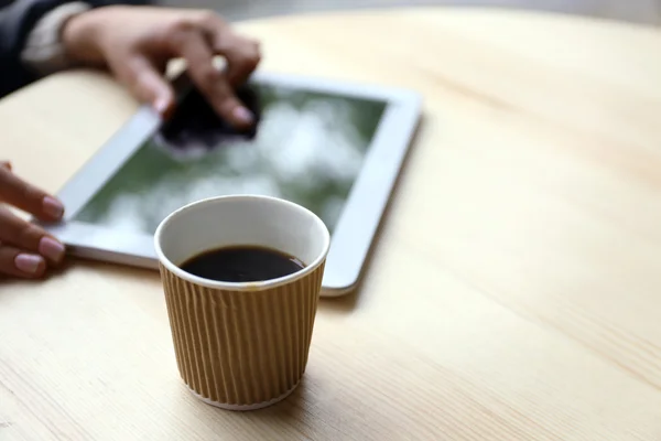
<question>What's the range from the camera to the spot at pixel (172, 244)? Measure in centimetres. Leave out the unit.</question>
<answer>53.4</answer>
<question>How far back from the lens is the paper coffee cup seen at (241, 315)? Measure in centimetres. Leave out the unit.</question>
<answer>50.6</answer>
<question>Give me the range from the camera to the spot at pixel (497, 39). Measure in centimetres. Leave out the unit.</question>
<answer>87.9</answer>
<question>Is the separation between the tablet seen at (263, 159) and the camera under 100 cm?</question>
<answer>yes</answer>
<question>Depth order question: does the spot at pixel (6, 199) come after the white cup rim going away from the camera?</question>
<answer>yes</answer>
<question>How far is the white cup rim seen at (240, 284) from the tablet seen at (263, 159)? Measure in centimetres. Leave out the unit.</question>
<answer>21.1</answer>
